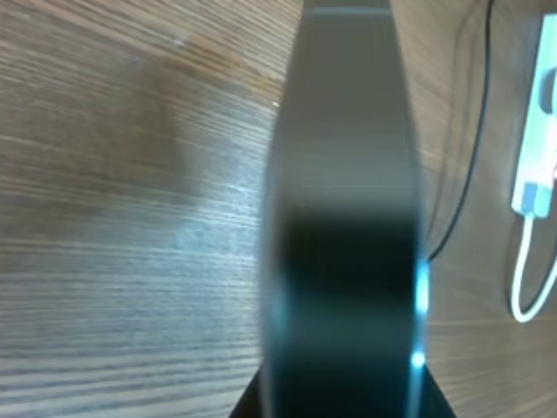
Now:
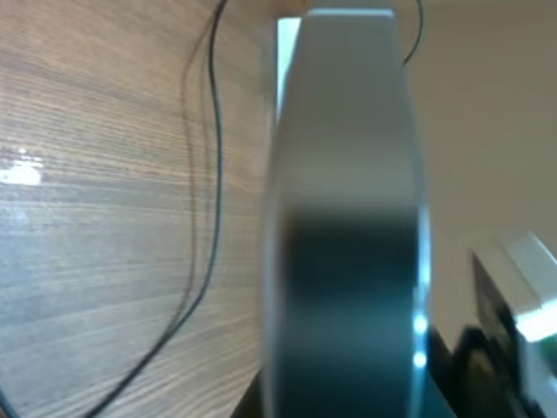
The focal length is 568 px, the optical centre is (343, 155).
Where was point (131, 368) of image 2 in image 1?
hidden
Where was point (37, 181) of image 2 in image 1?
hidden
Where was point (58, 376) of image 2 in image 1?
hidden
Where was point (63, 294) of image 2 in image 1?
hidden
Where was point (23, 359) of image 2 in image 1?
[257, 293]
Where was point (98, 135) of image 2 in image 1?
hidden
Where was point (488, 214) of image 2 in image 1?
out of view
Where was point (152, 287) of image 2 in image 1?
hidden
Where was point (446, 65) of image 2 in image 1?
out of view
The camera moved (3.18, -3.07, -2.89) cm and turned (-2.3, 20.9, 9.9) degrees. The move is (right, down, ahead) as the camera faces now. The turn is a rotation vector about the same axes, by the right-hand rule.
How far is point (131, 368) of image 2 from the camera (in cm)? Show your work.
Same point in image 1: hidden, so can't triangulate
Estimated depth ~ 37.8 cm
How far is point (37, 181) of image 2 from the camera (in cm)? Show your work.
Same point in image 1: hidden, so can't triangulate
Estimated depth ~ 30.5 cm
